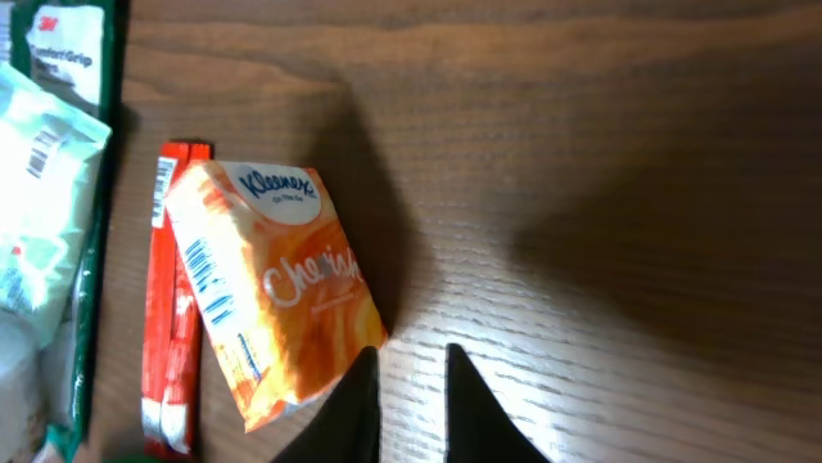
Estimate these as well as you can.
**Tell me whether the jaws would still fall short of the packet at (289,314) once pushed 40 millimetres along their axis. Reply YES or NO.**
NO

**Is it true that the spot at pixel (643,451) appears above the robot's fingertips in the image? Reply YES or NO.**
NO

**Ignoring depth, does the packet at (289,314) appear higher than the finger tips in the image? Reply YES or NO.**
YES

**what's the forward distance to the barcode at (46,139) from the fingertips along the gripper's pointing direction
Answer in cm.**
about 13.0 centimetres

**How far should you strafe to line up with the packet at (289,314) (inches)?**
left 1.3 inches

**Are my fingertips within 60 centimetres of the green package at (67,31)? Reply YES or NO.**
YES

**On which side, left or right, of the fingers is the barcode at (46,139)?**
left

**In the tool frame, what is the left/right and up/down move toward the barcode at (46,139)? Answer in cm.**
left 17.8 centimetres and up 2.7 centimetres

